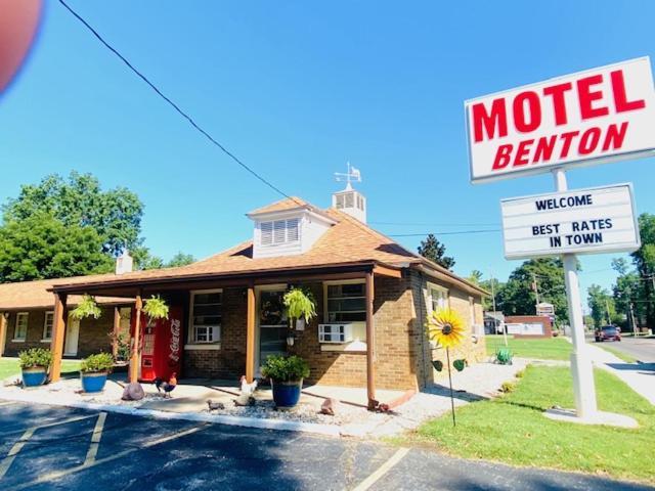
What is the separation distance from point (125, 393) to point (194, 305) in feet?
14.1

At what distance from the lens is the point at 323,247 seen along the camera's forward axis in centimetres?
1296

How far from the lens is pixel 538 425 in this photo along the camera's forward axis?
7203mm

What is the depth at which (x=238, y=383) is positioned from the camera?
11.9m

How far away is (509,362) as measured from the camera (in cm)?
1698

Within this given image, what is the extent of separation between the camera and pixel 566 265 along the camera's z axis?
28.5 ft

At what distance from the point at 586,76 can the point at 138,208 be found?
2051 inches

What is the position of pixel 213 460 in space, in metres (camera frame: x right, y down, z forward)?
(-1.54, 2.91, 5.77)

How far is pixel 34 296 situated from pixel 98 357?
53.9 feet

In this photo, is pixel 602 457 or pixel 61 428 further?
pixel 61 428

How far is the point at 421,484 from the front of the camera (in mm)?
4895

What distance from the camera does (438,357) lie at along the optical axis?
486 inches

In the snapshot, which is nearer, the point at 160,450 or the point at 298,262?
the point at 160,450

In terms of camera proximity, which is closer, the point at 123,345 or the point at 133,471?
the point at 133,471

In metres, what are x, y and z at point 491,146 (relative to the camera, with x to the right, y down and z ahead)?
(3.63, -2.18, 9.44)

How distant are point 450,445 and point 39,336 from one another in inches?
942

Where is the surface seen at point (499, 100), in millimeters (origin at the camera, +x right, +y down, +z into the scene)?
(3812, -3201, 9438)

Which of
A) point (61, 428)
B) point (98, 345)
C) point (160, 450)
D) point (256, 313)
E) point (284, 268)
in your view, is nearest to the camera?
point (160, 450)

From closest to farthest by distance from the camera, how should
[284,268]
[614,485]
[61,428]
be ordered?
[614,485]
[61,428]
[284,268]

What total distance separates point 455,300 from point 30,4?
1588 centimetres

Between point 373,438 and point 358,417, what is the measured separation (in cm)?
105

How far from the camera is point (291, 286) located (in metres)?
11.1

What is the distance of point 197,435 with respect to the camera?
7.02 meters
